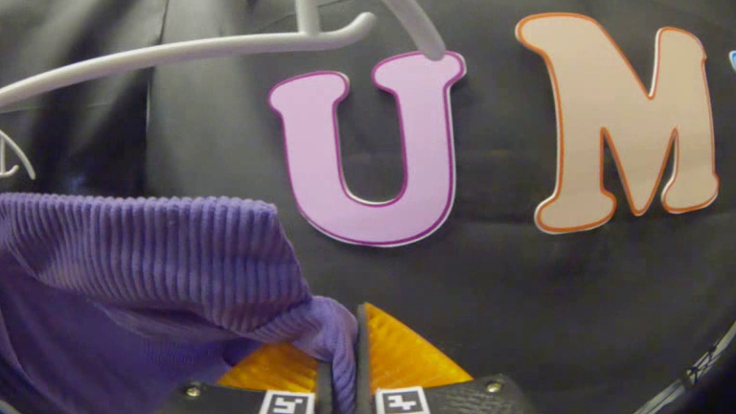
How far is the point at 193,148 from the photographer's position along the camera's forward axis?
1.637 feet

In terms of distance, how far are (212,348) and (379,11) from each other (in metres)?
0.482

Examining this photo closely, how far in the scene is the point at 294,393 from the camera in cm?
7.0

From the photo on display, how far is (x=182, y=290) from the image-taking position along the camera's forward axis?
0.087 m

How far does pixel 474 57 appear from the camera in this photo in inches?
13.16

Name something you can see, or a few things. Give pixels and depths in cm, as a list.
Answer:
- purple garment (128, 249): 8.0 cm

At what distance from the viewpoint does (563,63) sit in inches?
10.91

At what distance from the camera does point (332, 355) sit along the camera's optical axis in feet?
0.314

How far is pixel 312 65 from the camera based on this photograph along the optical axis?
1.366 feet

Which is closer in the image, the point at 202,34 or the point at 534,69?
the point at 534,69

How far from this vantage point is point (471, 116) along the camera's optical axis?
355 mm

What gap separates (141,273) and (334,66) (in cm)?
41.8

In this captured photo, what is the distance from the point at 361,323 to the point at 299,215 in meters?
0.347

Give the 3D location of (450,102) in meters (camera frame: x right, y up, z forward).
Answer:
(0.109, 0.150, 0.361)

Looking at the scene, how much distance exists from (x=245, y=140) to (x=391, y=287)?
349mm

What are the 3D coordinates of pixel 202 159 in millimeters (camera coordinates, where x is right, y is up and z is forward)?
(-301, 94, 492)

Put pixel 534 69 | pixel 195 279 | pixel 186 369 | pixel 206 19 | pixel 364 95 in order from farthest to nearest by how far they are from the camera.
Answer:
pixel 206 19
pixel 364 95
pixel 534 69
pixel 186 369
pixel 195 279

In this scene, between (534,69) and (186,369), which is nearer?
(186,369)
